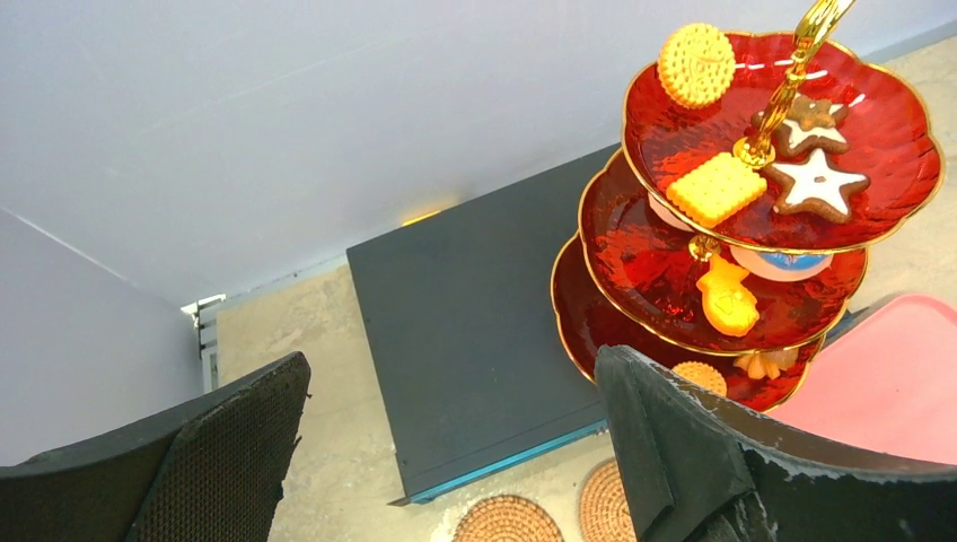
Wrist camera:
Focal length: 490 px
- Which side of the gold handle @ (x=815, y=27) do I nudge, left or right, so it ends up closer to the middle of the image?
= right
- Which side edge of the frame is the gold handle closest to: left or right?
= right
